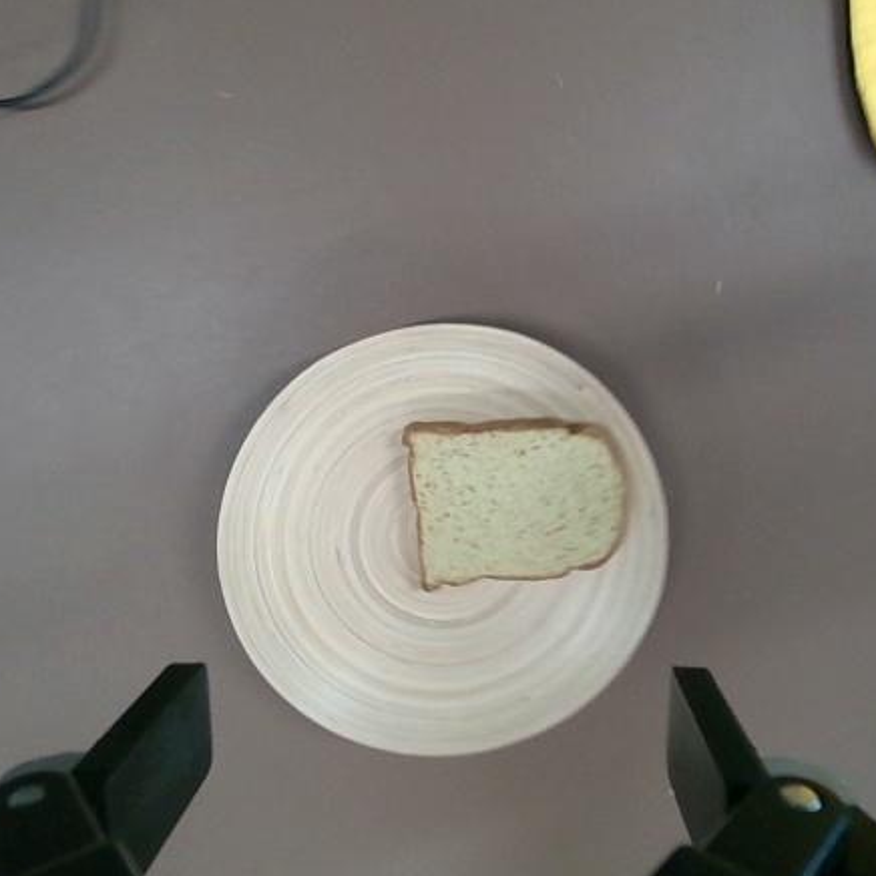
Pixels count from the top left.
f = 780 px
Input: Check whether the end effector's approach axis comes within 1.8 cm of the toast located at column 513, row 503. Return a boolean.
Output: False
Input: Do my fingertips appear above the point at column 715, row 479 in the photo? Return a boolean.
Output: False
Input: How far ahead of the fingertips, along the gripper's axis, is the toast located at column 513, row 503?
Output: 14.1 in
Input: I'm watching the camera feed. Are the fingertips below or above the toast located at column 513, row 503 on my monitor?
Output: Below
